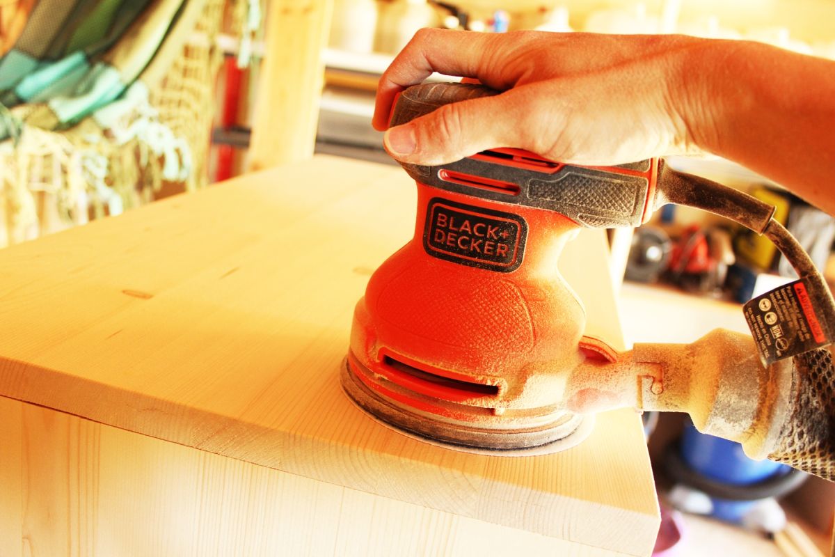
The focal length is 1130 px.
Query: Longest side of the black rubber grip — how long? Report lengths in m. Round it. Tell me briefly.
Result: Somewhere around 0.14 m.
